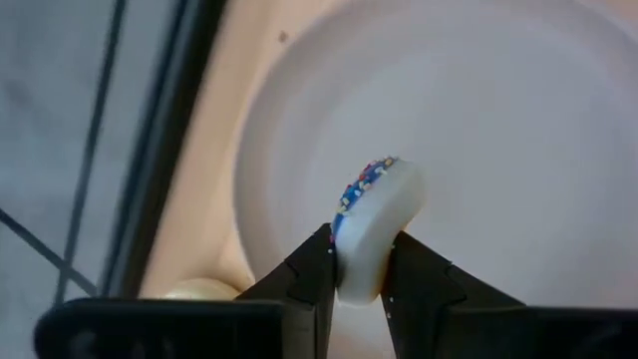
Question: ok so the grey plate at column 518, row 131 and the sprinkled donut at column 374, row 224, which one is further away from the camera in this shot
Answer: grey plate

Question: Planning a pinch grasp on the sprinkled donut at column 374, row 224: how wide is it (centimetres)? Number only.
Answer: 1.7

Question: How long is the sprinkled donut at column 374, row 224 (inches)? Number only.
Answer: 1.6

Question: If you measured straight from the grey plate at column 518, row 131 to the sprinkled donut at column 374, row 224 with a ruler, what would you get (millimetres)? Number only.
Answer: 86

